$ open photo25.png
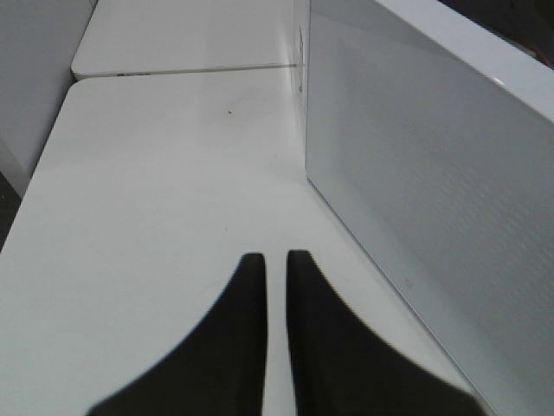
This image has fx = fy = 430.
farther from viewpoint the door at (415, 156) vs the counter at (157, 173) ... the counter
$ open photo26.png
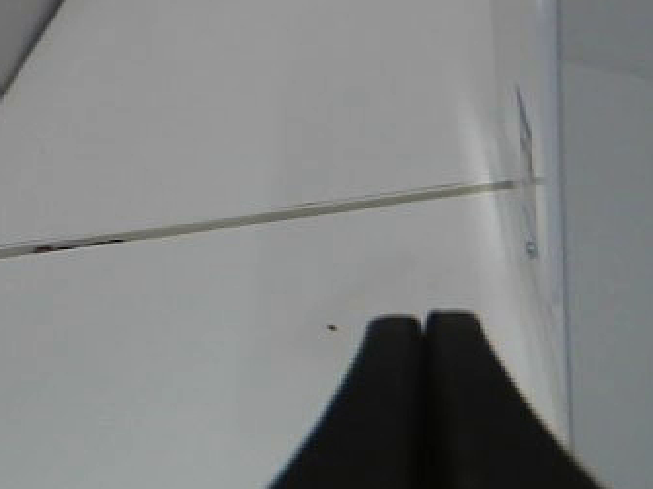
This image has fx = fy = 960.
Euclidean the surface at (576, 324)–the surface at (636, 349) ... 1.1 inches
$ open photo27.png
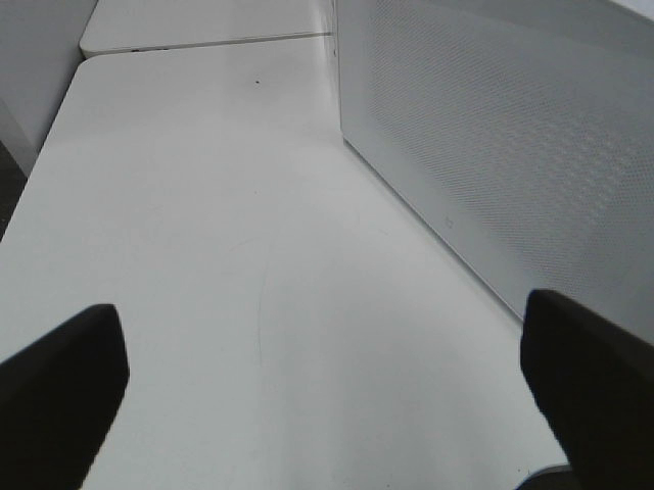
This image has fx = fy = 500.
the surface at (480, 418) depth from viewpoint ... 13.9 inches
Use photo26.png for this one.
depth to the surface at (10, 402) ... 19.1 inches
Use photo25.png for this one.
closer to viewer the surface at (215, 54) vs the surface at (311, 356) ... the surface at (311, 356)
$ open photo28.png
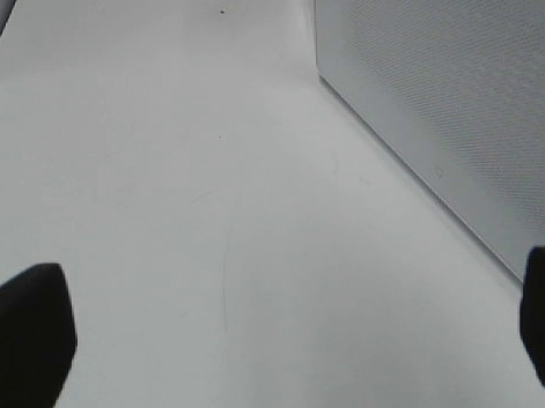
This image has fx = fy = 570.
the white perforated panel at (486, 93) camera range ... 13.0 inches
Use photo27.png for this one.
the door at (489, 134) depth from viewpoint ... 13.4 inches
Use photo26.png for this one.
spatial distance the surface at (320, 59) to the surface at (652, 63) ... 21.1 inches
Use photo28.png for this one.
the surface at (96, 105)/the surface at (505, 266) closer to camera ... the surface at (505, 266)
